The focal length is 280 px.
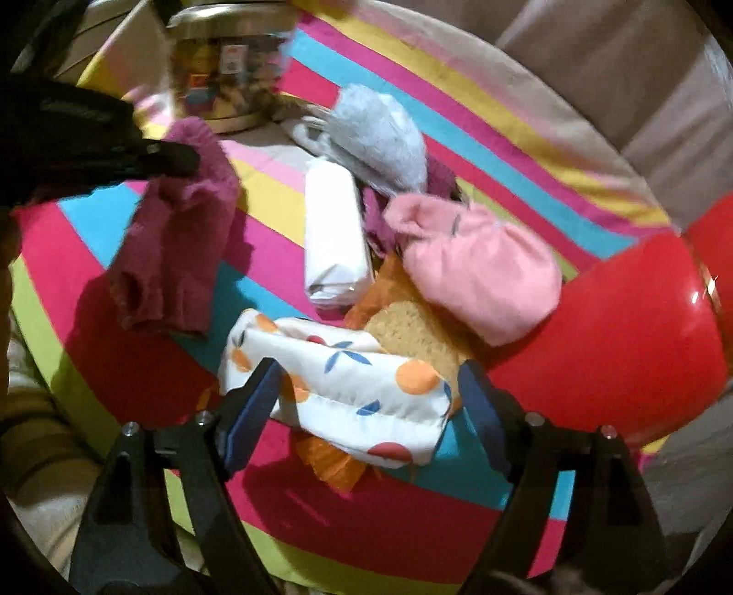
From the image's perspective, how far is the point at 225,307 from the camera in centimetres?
16.0

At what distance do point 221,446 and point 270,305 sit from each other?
115 mm

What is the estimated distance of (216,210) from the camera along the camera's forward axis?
0.486 feet

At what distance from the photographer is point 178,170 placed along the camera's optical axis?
11.8 centimetres

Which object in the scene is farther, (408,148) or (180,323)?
(408,148)

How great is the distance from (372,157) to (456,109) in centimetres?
31.0

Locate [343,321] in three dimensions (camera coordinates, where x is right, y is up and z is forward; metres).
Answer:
(-0.016, -0.022, 0.169)

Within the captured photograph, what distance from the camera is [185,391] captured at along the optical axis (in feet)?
0.419

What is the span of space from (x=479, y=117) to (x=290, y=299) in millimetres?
424

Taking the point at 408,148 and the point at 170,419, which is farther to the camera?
the point at 408,148

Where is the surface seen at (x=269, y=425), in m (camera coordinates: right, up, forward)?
(-0.055, -0.077, 0.135)

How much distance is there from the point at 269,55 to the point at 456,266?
0.881ft

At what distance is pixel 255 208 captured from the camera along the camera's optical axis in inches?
8.08

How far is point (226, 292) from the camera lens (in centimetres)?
16.5

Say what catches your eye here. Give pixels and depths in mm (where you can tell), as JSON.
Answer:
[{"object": "sock", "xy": [176, 228], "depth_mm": 125}, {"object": "white roll", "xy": [334, 242], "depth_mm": 173}, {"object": "red flask", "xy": [617, 329]}, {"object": "fruit-print pouch", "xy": [339, 379], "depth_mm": 112}]

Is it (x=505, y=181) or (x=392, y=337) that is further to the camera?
(x=505, y=181)

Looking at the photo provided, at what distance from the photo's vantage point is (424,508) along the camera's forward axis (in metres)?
0.132

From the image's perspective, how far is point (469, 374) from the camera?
0.341 ft
